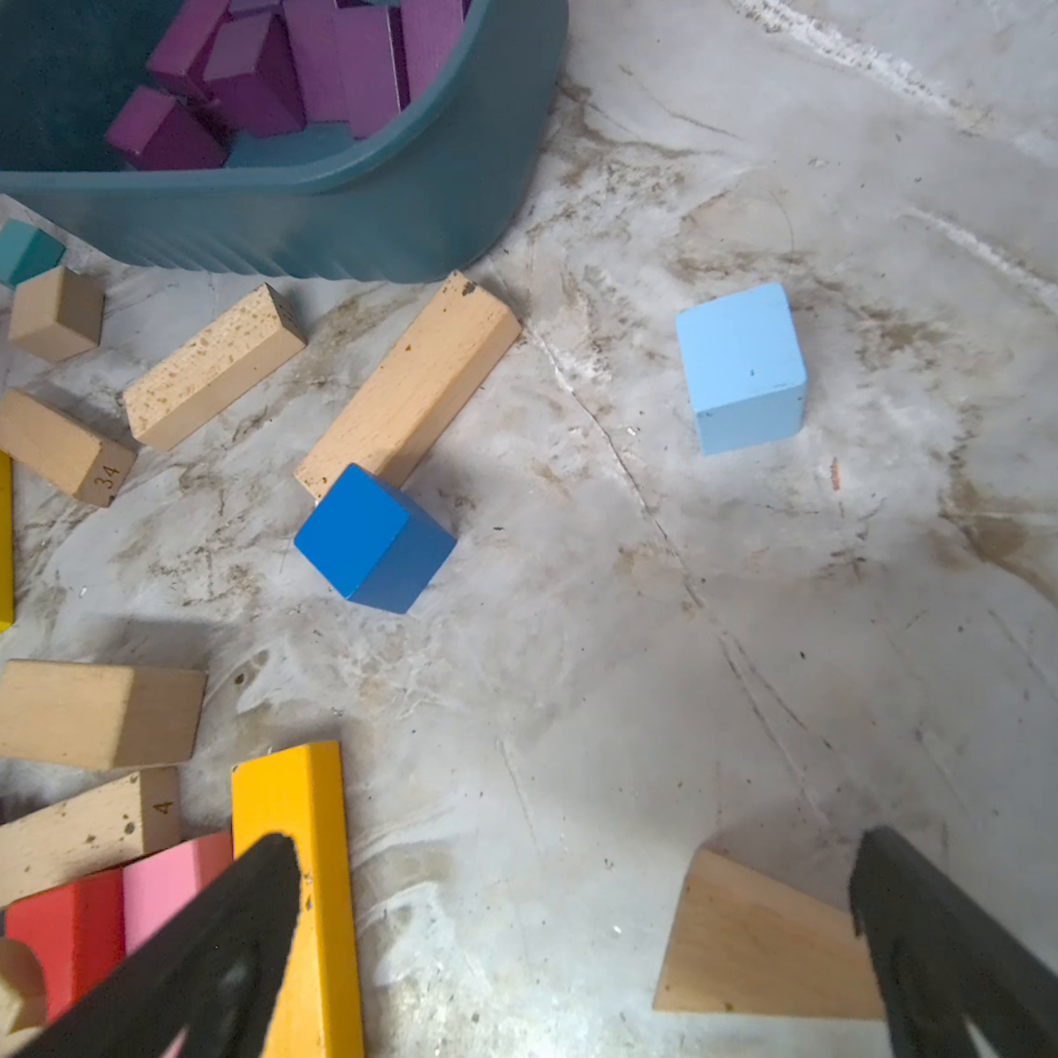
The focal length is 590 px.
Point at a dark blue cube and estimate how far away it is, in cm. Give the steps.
Position in the image: (376, 545)
Opposite edges: (319, 504), (426, 585)
Apparent size = sqrt((426 - 319)^2 + (585 - 504)^2) = 134 px
Real size ≈ 3.9 cm
Distance from the camera = focal length * real size / apparent size = 590 * 3.9 / 134 = 17.2 cm
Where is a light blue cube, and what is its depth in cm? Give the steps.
Position in the image: (747, 380)
Opposite edges: (686, 381), (801, 355)
Apparent size = sqrt((801 - 686)^2 + (381 - 355)^2) = 118 px
Real size ≈ 2.9 cm
Distance from the camera = focal length * real size / apparent size = 590 * 2.9 / 118 = 14.5 cm
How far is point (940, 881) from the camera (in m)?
0.079
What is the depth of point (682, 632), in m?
0.170
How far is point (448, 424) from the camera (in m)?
0.209
